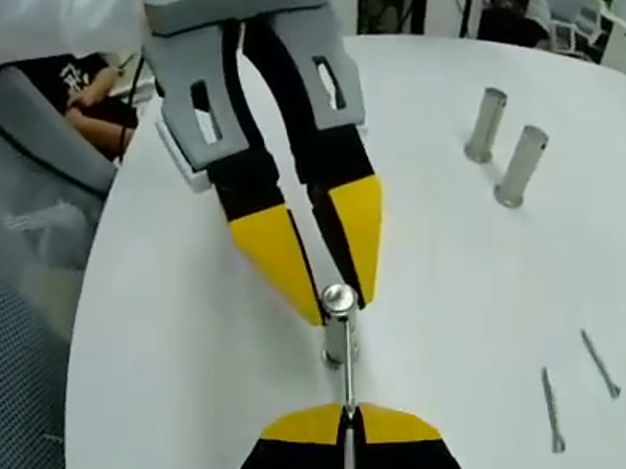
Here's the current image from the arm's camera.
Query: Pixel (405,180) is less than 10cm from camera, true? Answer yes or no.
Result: no
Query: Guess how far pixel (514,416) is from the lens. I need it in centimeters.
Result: 13.8cm
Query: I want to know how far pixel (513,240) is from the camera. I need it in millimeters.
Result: 211mm
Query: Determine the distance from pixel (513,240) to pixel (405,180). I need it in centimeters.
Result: 9.3cm
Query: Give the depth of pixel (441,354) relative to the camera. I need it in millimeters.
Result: 166mm
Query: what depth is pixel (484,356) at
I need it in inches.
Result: 6.4in
